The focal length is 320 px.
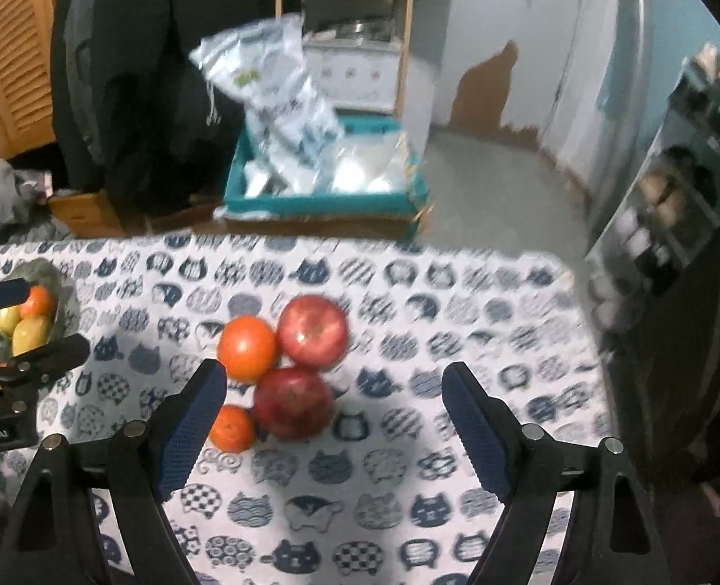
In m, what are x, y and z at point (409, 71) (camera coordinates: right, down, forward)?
(0.176, -0.711, 0.846)

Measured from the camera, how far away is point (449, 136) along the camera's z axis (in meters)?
1.47

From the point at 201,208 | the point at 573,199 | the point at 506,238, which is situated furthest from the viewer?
the point at 573,199

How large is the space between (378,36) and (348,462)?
0.87m

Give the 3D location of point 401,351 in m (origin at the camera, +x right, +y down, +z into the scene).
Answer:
(0.045, 0.064, 0.342)

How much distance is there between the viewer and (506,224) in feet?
3.54

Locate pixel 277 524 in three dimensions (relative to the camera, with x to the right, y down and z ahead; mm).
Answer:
(-66, 201, 215)

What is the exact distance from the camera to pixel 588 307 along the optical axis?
0.88 m

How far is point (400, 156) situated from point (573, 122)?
1457 mm

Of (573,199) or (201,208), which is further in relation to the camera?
(573,199)

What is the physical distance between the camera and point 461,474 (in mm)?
262

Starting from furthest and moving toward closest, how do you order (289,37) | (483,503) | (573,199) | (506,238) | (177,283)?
(573,199), (506,238), (289,37), (177,283), (483,503)

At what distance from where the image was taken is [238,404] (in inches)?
11.31

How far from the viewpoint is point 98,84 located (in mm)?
331

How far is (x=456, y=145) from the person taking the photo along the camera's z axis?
1.41 meters

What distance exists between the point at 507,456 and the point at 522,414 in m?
0.28

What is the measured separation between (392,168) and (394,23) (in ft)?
1.68

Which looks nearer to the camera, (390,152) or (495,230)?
(390,152)

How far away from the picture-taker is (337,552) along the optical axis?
0.20 m

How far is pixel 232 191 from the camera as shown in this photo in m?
0.51

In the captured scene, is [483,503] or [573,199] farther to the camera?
[573,199]

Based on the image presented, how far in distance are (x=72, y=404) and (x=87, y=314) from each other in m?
0.13

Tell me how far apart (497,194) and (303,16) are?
983mm
